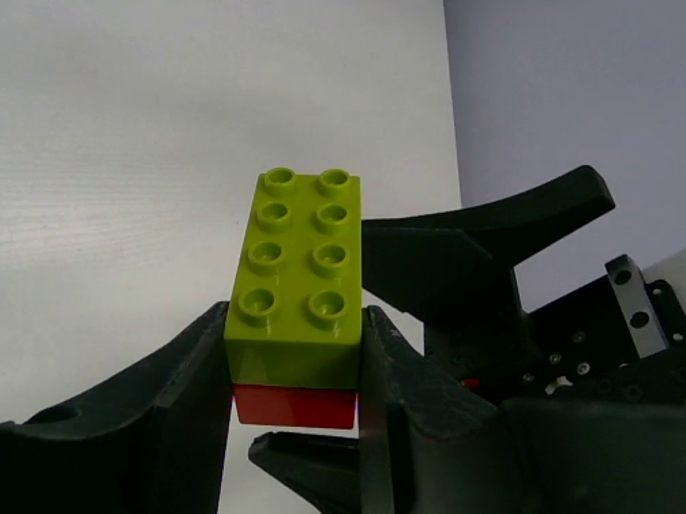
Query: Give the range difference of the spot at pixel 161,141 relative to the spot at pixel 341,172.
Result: approximately 21.1 cm
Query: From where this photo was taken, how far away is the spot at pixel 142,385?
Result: approximately 8.7 cm
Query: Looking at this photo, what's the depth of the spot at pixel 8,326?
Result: approximately 28.6 cm
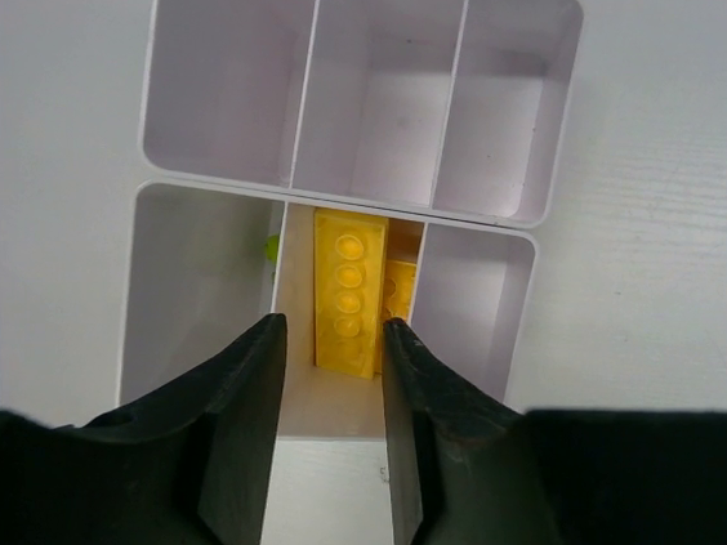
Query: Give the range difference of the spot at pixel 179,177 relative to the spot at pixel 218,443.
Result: approximately 9.1 cm
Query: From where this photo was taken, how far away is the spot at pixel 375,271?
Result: approximately 23.2 cm
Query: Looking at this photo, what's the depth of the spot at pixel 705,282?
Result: approximately 26.8 cm
